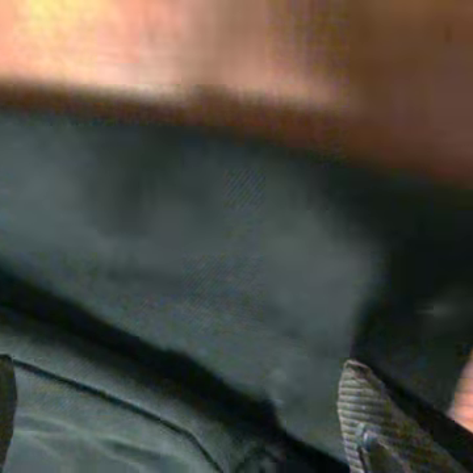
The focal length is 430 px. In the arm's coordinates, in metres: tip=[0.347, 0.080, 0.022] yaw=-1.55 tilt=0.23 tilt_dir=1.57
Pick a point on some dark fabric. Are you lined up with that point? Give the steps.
Dark fabric: at (231, 262)
Where the gripper would land: (204, 308)
Error right in the image ≈ 0.007 m
Error up in the image ≈ 0.017 m
Image right, in the arm's axes = (cos(yaw), sin(yaw)) = (cos(-1.55), sin(-1.55)) = (0.021, -1.000)
Image up, in the arm's axes = (-sin(yaw), cos(yaw)) = (1.000, 0.021)
Move = error right × image right + error up × image up = 0.007 × (0.021, -1.000) + 0.017 × (1.000, 0.021) = (0.017, -0.007) m
New position = tip + move = (0.347, 0.080) + (0.017, -0.007) = (0.364, 0.073) m
Distance to move = √(0.017² + (-0.007)²) = 0.018 m
Lined up (within 0.02 m)? 0.018 < 0.02, so yes
